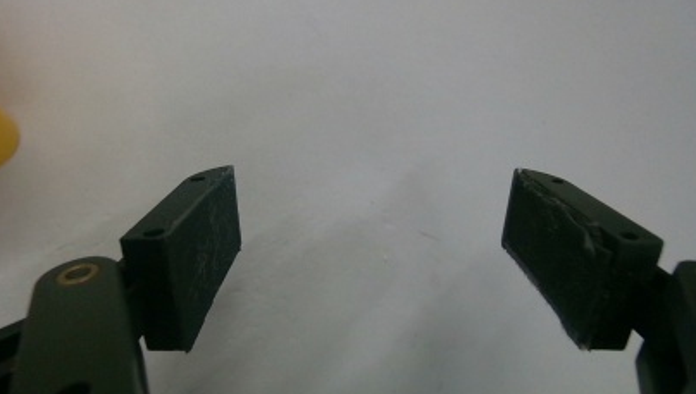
Prompt: Which lies at the greater depth: the spot at column 188, row 305 or the spot at column 348, row 160?
Options: the spot at column 348, row 160 | the spot at column 188, row 305
Response: the spot at column 348, row 160

Prompt: What's the z-distance of the spot at column 216, row 377 from the camera?
Options: 0.301 m | 0.515 m | 0.175 m | 0.102 m
Response: 0.102 m

Prompt: Is the camera more than 0.23 m away from the spot at column 279, row 109?
Options: Yes | No
Response: No

Prompt: What's the depth to the spot at column 438, row 200?
Options: 0.040 m | 0.075 m | 0.141 m
Response: 0.141 m

Prompt: Distance of the spot at column 348, row 160 relative to the spot at column 438, row 200?
Options: 0.068 m | 0.037 m | 0.020 m
Response: 0.037 m

Prompt: Let me know the depth of the spot at column 583, row 183.
Options: 0.158 m | 0.088 m
Response: 0.158 m

